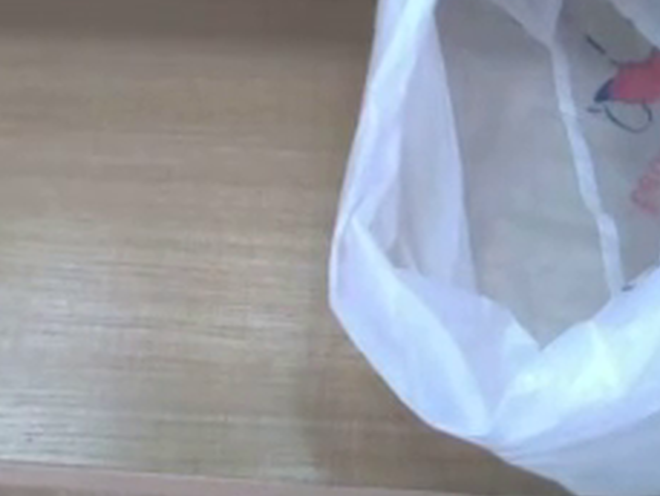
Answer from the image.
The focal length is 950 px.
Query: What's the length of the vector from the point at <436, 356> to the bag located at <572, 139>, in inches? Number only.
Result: 8.4
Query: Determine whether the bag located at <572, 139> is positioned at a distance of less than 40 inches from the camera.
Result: yes
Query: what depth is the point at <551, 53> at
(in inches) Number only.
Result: 22.2
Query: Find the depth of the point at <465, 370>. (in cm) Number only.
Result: 35.8
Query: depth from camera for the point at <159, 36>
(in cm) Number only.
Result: 54.5
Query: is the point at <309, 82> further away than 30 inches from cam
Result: no
